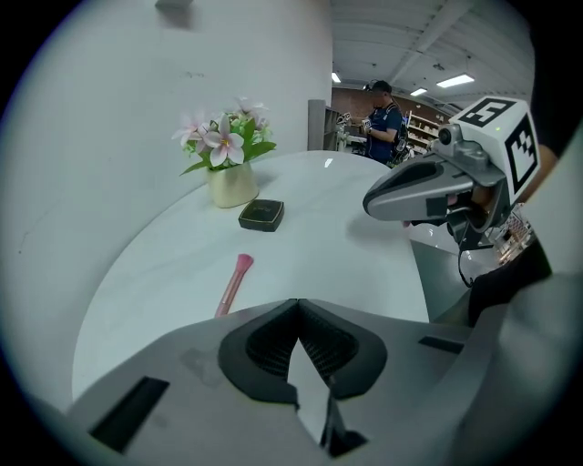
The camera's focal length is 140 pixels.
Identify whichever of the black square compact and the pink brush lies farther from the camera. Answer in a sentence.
The black square compact is further away.
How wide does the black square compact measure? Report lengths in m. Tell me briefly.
About 0.066m.
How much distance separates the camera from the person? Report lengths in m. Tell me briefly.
Somewhere near 1.126m.
